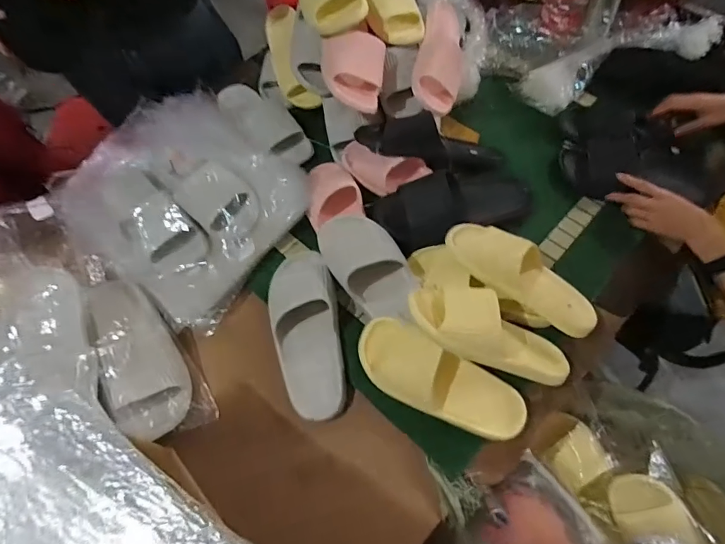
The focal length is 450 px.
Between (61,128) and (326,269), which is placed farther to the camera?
(61,128)

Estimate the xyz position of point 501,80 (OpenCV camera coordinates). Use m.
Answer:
(0.317, -0.433, 0.989)

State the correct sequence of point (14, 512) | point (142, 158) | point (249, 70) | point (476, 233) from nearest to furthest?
point (14, 512)
point (476, 233)
point (142, 158)
point (249, 70)

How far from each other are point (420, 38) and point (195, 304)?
0.646 metres

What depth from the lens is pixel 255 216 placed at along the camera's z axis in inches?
31.87

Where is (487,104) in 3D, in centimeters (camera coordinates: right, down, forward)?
(28.2, -37.6, 98.5)

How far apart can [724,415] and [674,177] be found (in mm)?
919

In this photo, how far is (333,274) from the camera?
75.9 cm

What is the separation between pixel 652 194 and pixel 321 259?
57.7 cm

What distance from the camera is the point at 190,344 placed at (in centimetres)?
77.2

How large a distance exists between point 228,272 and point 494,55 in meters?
0.733

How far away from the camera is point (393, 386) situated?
0.643 metres

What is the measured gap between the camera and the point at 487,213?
850 mm

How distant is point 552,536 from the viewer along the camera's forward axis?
555mm

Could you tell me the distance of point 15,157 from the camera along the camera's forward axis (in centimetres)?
126.3

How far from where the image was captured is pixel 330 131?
2.974 ft

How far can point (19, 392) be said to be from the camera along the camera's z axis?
482mm

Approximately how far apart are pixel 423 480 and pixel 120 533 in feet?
1.253

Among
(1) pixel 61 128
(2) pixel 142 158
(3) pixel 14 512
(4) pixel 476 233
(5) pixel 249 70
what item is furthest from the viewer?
(1) pixel 61 128

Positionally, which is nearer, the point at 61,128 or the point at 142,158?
the point at 142,158

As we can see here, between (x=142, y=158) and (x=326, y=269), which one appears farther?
(x=142, y=158)

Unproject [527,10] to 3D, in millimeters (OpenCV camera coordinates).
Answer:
(399, -629, 1045)

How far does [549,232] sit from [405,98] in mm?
380
